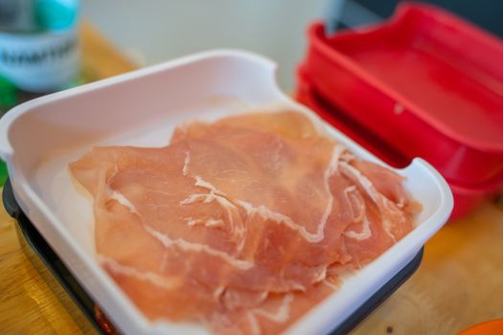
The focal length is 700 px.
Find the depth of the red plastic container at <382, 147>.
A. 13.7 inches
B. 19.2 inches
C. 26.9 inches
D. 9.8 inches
B
